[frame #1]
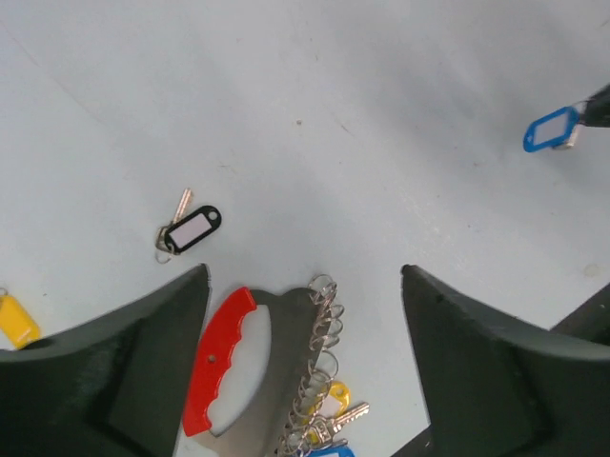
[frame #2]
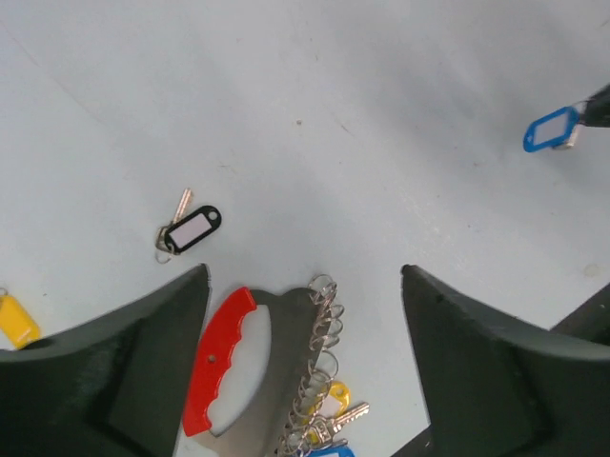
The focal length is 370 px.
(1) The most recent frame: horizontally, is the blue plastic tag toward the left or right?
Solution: right
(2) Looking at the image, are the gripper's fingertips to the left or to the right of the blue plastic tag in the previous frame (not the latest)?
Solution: left
